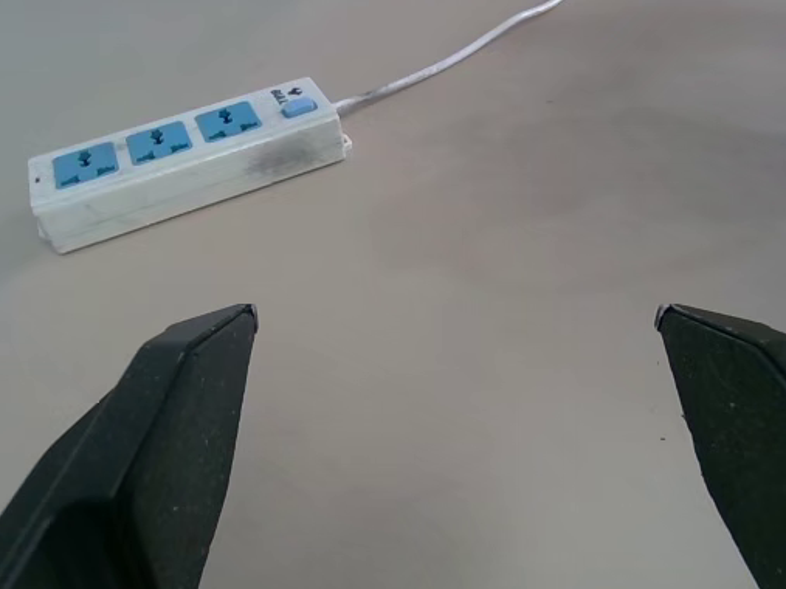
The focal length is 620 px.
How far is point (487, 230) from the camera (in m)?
0.333
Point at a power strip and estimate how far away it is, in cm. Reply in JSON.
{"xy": [98, 189], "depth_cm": 33.1}
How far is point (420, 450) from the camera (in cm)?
24.5
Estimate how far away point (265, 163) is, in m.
0.359
